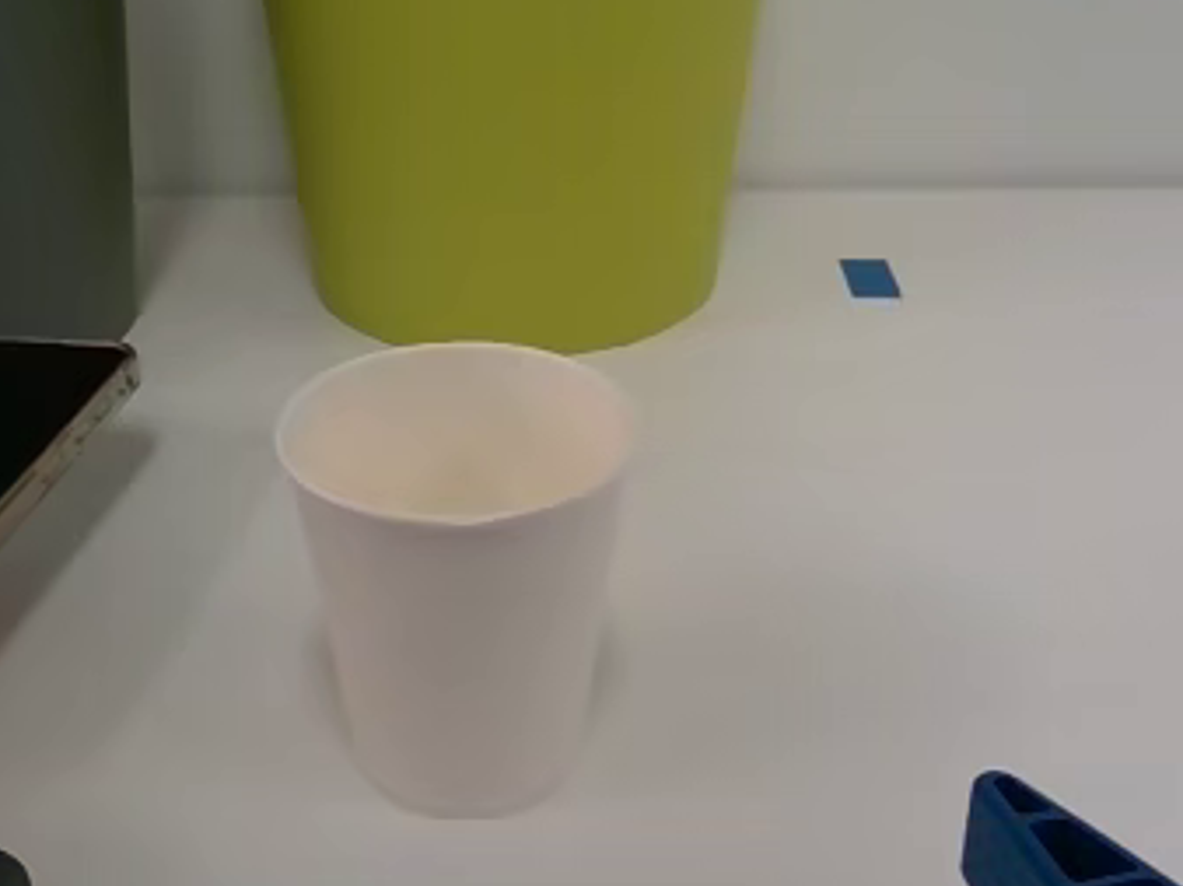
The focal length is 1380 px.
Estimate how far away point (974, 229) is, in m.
0.576
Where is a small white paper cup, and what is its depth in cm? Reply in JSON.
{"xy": [463, 569], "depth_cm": 24.9}
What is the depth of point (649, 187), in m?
0.462
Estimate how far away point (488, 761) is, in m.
0.283
